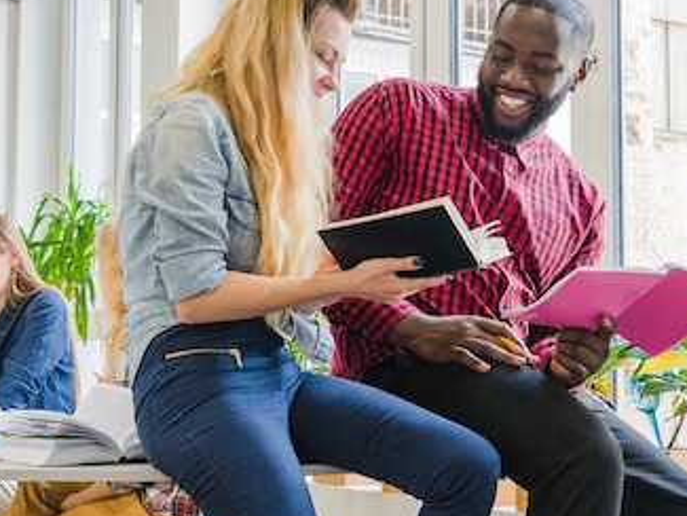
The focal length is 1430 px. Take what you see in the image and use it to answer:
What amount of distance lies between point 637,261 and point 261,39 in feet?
4.67

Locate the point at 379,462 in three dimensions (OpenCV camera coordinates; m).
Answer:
(0.05, 0.27, 1.88)

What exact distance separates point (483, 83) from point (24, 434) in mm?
882

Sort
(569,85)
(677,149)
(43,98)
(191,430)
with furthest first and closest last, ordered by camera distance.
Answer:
(43,98) > (677,149) > (569,85) > (191,430)

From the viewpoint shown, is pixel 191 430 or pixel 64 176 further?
pixel 64 176

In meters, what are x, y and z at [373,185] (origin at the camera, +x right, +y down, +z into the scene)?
(0.05, -0.11, 2.18)

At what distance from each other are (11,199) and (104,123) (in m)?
0.53

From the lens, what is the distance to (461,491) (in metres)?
1.81

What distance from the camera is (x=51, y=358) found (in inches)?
134

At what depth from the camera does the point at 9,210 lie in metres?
5.82

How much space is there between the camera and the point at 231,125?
197 cm

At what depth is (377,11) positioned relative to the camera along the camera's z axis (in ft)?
13.0

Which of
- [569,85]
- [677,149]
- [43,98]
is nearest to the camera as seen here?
[569,85]

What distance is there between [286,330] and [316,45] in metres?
0.41

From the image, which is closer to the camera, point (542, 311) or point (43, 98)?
point (542, 311)

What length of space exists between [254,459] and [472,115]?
0.76 meters

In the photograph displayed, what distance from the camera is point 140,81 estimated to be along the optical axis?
16.8 ft

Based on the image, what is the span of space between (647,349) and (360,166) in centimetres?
51

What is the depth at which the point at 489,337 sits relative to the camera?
2.03 meters

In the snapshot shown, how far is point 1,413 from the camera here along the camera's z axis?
2.47m

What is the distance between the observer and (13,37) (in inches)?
233

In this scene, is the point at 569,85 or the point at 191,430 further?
the point at 569,85

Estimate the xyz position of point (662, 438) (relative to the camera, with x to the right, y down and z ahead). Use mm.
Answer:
(671, 380, 3008)
